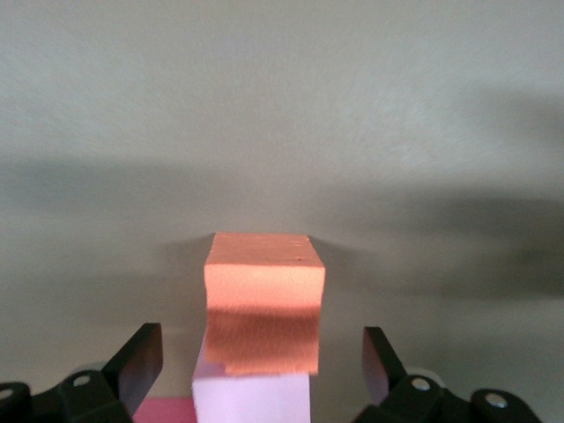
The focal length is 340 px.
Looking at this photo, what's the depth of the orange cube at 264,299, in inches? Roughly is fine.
~6in
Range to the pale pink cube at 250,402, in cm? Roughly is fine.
~18cm
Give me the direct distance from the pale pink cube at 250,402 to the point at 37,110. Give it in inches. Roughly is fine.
~8in
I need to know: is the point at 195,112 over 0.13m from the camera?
yep
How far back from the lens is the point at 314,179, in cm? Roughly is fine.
~21cm
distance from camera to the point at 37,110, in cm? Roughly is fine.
~20cm
